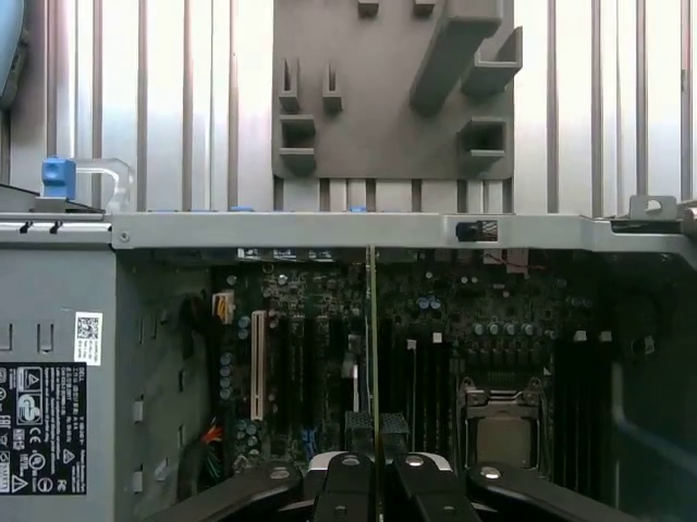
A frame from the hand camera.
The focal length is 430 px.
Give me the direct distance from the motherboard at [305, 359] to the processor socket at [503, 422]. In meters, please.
0.168 m
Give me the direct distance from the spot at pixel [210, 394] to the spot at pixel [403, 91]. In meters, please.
0.300 m
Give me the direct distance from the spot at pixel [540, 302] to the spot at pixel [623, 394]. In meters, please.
0.097 m
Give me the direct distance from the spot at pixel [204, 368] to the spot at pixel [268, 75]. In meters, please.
0.252 m
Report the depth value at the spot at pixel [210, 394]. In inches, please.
13.8 in
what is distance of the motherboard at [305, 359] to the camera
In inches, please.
13.8 in
